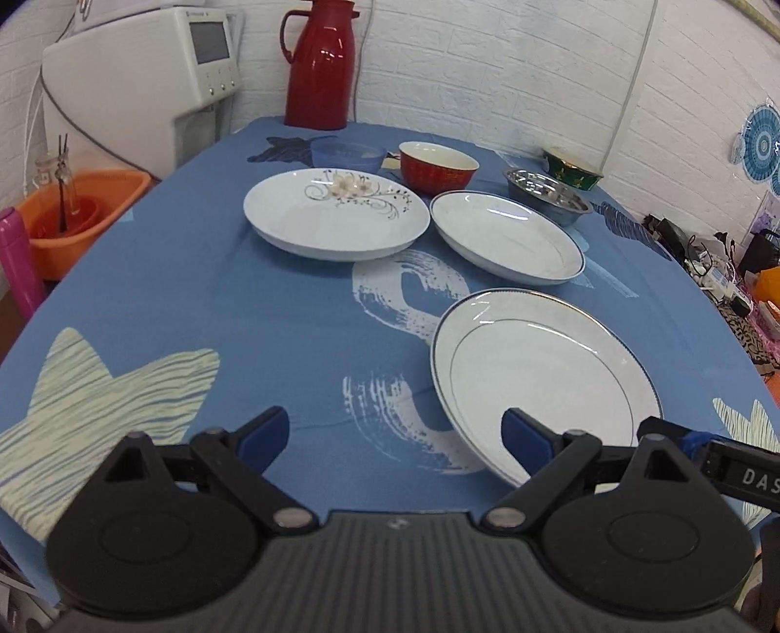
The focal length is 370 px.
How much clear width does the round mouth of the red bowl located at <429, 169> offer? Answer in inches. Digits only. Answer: 3.9
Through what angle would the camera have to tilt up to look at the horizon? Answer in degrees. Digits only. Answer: 41
